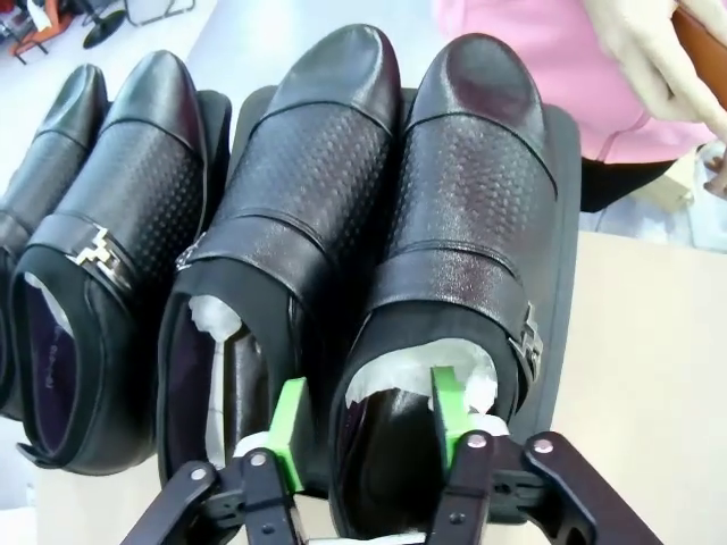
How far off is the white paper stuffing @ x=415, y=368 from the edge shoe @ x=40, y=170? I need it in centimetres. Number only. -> 27.7
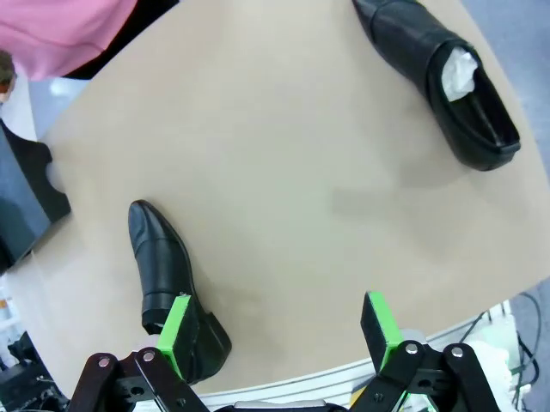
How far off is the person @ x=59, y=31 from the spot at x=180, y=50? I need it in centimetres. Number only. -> 30.6
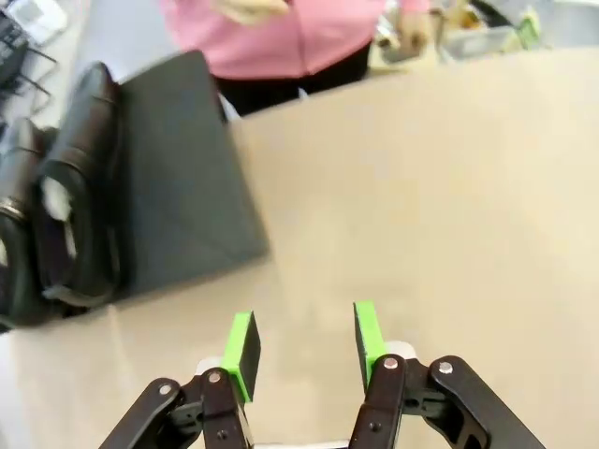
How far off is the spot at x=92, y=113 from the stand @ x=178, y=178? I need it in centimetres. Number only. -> 11.9
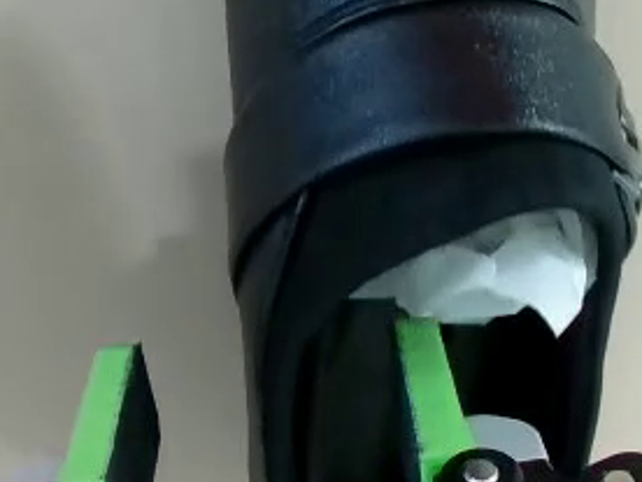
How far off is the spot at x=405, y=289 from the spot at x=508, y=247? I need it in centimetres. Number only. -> 1.8
